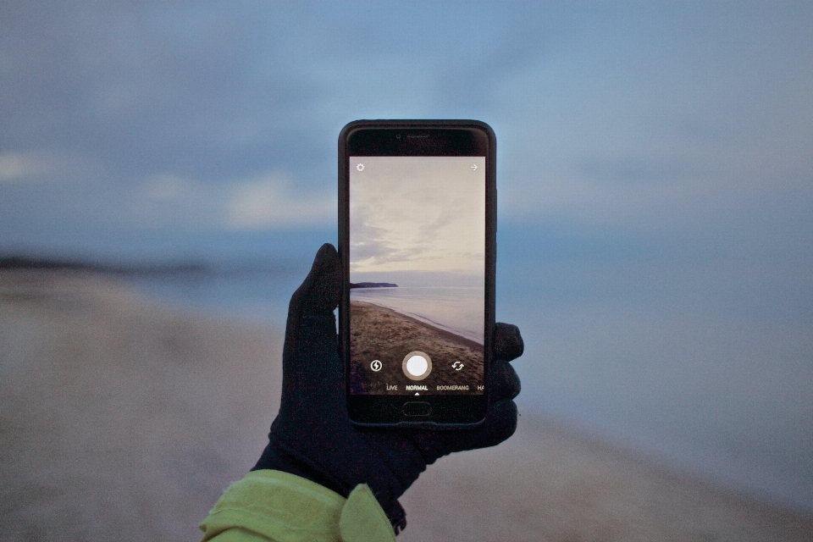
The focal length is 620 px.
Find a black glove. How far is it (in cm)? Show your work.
Pixel: (325, 409)
Opposite edges: (284, 373), (493, 445)
Apparent size = √((493 − 284)² + (445 − 373)²) = 221 px
True size ≈ 11.3 cm
Depth = focal length × true size / apparent size = 620 × 11.3 / 221 = 31.7 cm
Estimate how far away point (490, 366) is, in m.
0.331
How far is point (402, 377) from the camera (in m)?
0.325
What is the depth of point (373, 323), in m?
0.323
